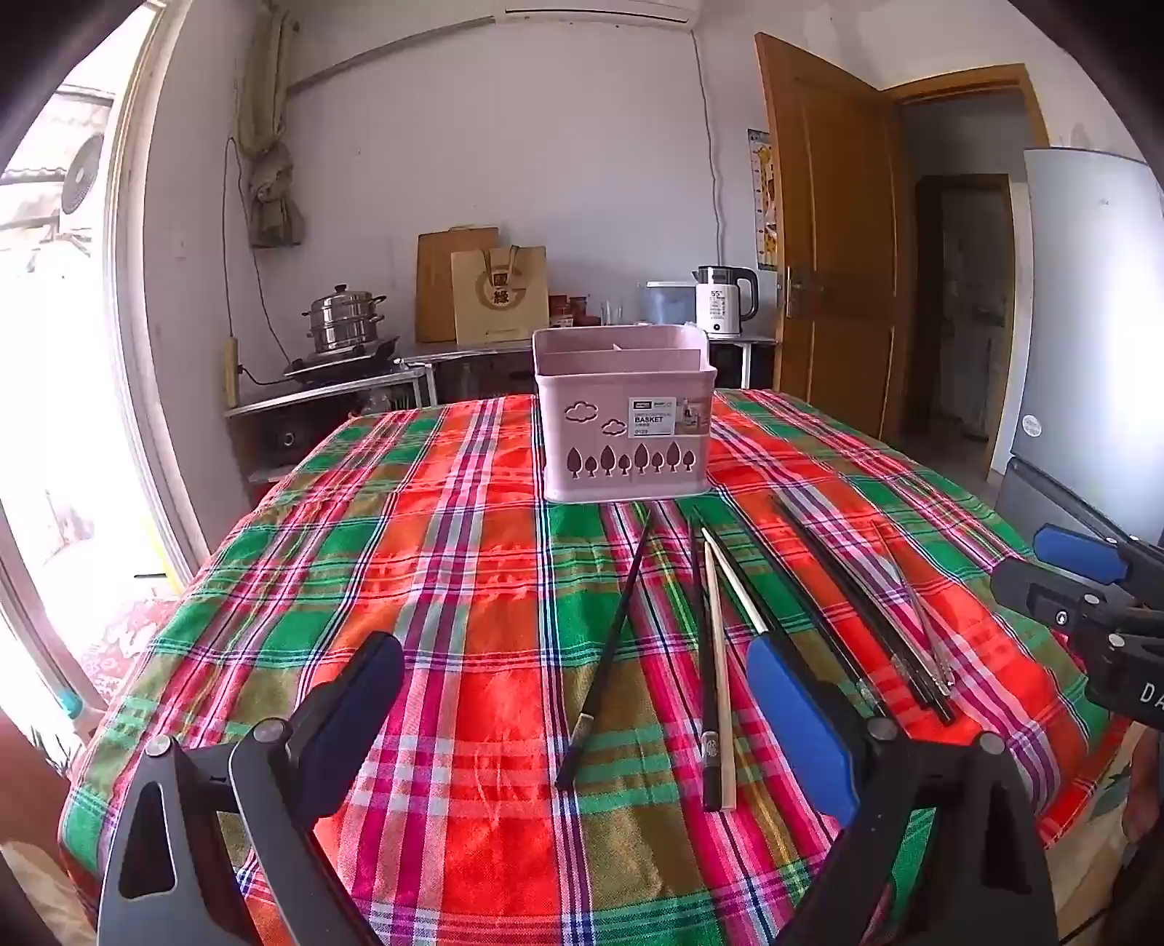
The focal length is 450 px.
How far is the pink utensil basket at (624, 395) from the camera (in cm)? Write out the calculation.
Physical size ≈ 13.8 cm
Edge pixels: (541, 416), (710, 408)
Size in pixels = √((710 - 541)² + (416 - 408)²) = 169 px
Distance = focal length × physical size / size in pixels = 450 × 13.8 / 169 = 36.7 cm
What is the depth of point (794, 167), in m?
1.036
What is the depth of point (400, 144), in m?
1.201
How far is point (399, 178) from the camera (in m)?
1.273
